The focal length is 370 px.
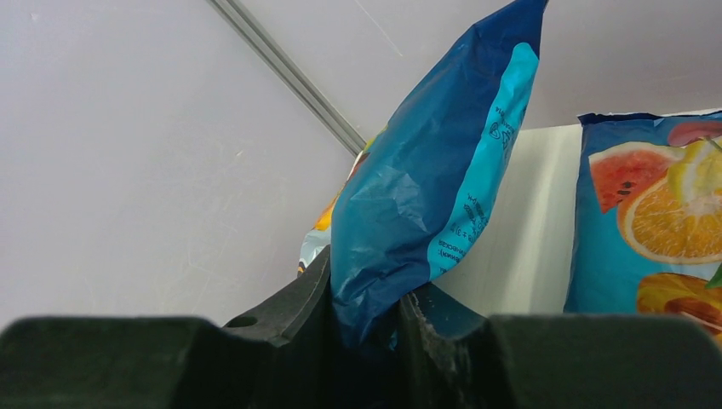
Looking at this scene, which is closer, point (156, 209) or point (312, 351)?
point (312, 351)

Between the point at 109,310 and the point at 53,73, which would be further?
the point at 109,310

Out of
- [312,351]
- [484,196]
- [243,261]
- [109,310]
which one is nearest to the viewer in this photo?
[312,351]

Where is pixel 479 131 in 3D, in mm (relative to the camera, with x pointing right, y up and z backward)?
(32, 22, -103)

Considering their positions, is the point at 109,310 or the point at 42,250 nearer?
the point at 42,250

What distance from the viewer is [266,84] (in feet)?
2.247

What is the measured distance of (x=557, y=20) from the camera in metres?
0.456

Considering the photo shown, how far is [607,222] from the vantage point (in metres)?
0.144

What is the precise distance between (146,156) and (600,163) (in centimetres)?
56.8

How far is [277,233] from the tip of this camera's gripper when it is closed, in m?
0.592

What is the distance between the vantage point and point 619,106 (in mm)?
534

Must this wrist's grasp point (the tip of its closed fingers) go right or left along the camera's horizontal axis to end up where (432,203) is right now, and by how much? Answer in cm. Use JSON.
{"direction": "right", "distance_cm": 1.9}

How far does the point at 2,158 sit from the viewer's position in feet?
1.380

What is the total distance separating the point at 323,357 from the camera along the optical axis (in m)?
0.098

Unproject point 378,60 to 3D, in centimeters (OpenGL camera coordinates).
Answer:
(2.3, 25.0, -61.8)

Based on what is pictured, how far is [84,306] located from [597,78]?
0.763 m

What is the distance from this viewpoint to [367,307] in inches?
3.62

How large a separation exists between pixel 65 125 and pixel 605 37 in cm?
69.1

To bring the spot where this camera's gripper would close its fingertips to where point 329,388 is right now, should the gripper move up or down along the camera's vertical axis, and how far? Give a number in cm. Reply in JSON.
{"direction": "down", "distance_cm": 2.9}

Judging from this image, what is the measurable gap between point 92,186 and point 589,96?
2.328ft

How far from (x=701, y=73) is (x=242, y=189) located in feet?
2.237

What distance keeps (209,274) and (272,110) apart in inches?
12.60

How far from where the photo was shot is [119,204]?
51.0cm

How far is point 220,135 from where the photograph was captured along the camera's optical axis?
2.035ft

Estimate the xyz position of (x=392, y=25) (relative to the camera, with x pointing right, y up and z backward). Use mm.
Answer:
(41, 274, -546)

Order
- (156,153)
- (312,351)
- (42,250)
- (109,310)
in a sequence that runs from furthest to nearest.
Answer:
(156,153), (109,310), (42,250), (312,351)

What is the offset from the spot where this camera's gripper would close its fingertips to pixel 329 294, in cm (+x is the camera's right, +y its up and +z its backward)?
(-0.9, -0.5, 4.9)
